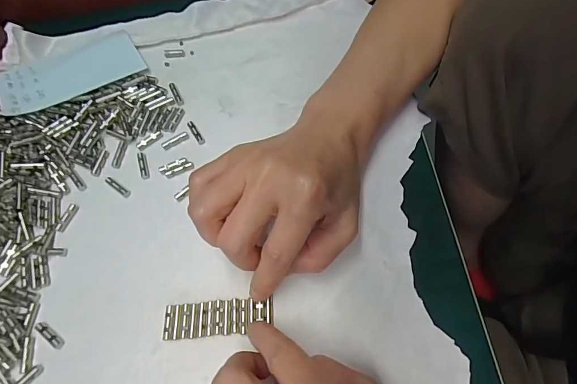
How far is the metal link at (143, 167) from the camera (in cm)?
25.5
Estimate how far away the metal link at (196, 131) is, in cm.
26.6
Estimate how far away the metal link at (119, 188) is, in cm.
25.0
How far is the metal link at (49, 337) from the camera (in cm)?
21.4
